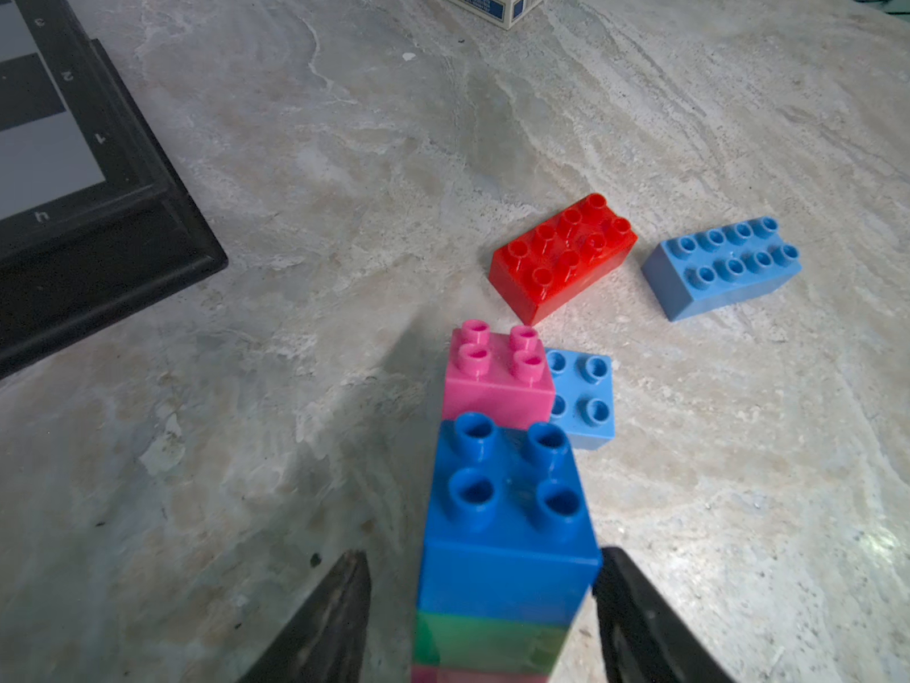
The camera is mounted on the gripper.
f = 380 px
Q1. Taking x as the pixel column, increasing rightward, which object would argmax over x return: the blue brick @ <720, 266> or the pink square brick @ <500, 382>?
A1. the blue brick

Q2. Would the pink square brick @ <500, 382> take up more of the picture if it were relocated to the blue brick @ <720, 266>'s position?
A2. no

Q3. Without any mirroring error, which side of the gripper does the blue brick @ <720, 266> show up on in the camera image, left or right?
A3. right

